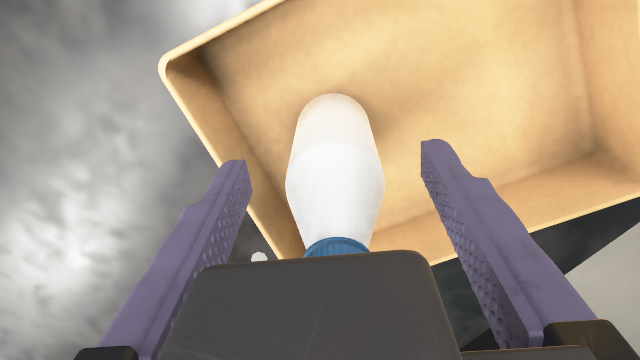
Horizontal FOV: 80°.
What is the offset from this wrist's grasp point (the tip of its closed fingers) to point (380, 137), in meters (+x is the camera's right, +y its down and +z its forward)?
(0.035, -0.023, 0.094)

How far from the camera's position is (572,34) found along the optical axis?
0.748ft

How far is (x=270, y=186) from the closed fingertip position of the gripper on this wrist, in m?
0.109

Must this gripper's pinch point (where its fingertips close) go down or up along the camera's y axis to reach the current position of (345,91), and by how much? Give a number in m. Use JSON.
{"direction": "up", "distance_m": 0.052}

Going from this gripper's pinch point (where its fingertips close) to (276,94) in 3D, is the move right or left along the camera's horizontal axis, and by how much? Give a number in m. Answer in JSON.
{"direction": "left", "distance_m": 0.034}

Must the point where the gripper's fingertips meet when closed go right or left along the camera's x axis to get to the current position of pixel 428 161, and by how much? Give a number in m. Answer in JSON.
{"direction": "right", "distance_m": 0.036}

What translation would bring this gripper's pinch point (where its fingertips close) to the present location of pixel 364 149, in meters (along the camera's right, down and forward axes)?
(0.014, -0.008, 0.005)

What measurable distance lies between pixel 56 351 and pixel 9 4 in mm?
320

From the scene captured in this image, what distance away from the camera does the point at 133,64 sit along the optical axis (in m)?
0.247

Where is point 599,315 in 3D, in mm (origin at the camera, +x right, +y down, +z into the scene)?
(1071, 519, 1468)

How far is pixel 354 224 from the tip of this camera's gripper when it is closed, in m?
0.038

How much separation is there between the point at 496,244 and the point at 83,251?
1.087ft

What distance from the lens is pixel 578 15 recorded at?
0.218 metres

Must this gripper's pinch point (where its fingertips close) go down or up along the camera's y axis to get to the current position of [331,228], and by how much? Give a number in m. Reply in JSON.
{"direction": "down", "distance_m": 0.023}

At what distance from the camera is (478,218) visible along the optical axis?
10.7 cm

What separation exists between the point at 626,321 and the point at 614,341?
188.3 centimetres

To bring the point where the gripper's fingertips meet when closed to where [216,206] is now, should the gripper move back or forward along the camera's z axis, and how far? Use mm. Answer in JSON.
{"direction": "back", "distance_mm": 36}

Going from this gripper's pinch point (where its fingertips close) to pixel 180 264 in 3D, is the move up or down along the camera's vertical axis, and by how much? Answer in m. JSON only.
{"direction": "down", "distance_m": 0.029}

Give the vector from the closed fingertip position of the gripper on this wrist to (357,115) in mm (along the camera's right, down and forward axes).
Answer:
(15, -31, 48)

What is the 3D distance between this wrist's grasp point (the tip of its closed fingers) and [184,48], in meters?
0.093
